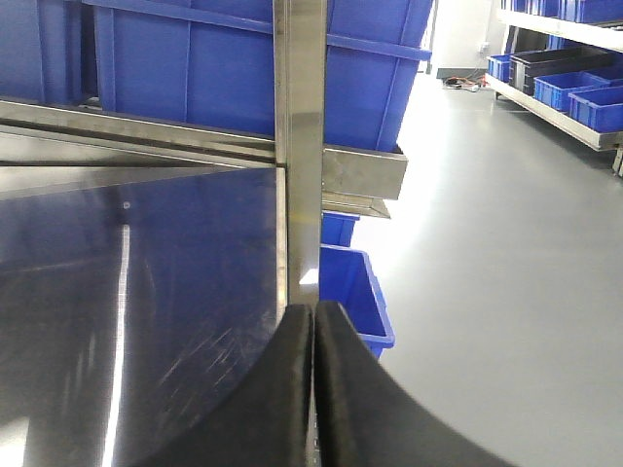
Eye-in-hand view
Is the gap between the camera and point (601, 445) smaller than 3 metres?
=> yes
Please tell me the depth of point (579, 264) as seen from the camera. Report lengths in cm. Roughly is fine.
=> 196 centimetres.
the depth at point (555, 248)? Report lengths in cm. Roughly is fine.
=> I'd estimate 207 centimetres.
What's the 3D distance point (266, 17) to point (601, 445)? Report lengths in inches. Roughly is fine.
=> ~50 inches
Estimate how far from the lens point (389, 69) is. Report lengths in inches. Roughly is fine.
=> It's about 28 inches away.
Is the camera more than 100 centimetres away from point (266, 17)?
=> no
